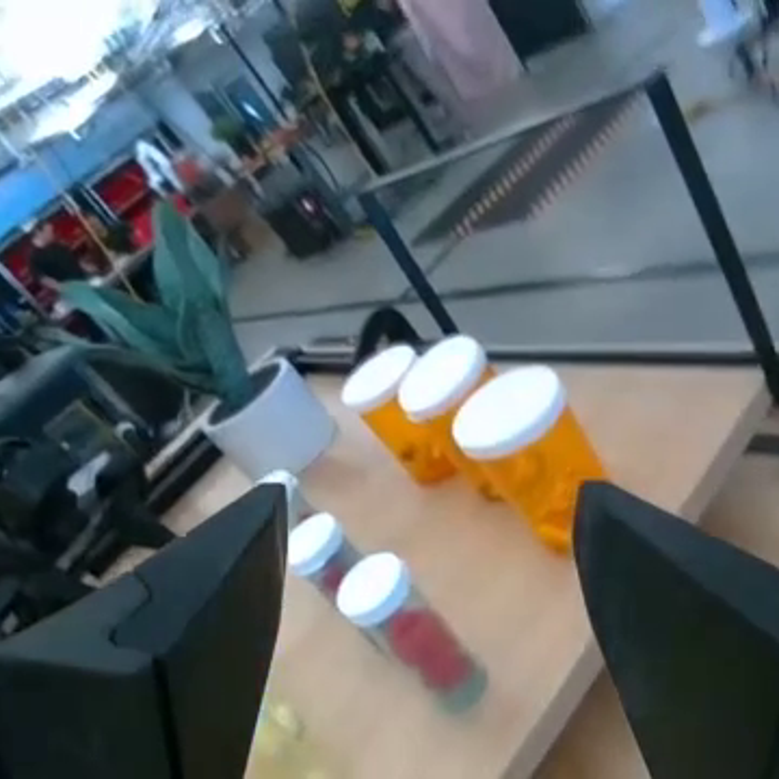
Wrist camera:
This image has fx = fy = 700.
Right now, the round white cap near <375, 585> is 14 cm from the gripper tips.
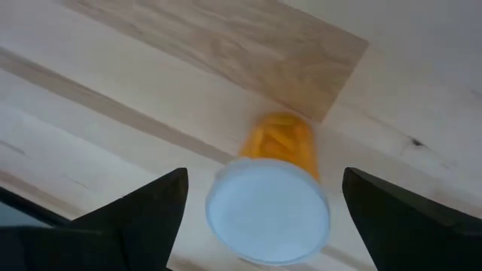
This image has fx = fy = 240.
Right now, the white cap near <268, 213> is 2 cm from the gripper tips.
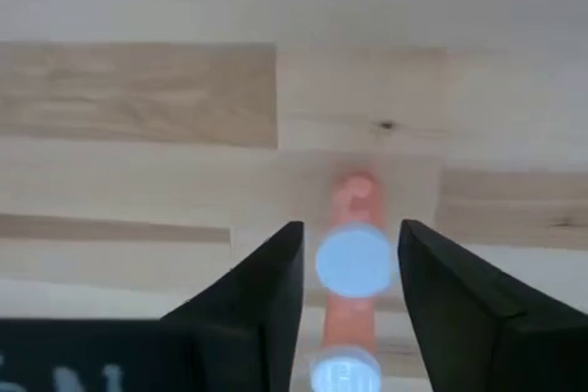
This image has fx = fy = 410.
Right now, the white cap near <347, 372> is 7 cm from the gripper tips.
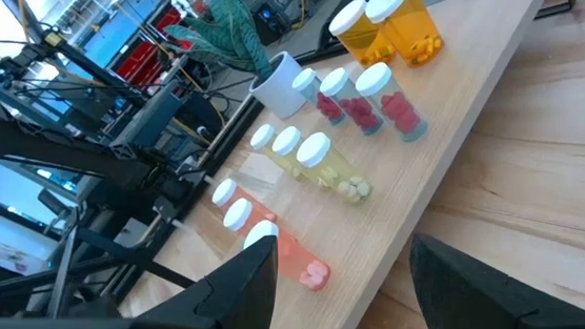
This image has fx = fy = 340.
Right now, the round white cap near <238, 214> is 17 cm from the gripper tips.
